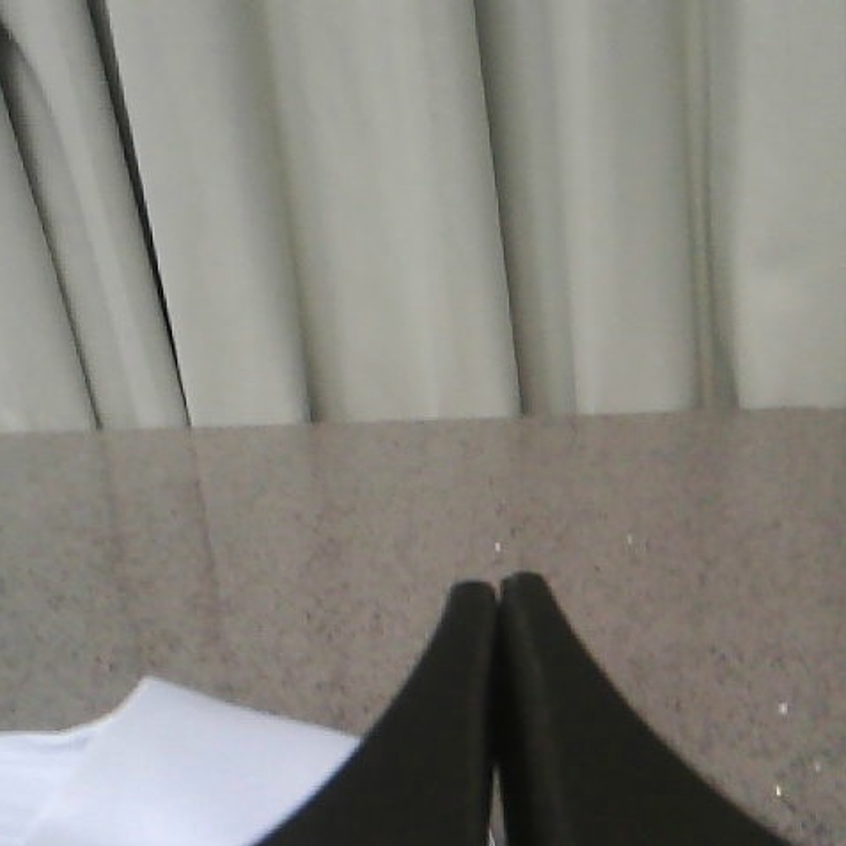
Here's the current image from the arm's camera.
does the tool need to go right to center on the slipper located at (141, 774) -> no
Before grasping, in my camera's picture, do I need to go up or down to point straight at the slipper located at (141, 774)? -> In the gripper's camera frame, the direction toward the slipper located at (141, 774) is down.
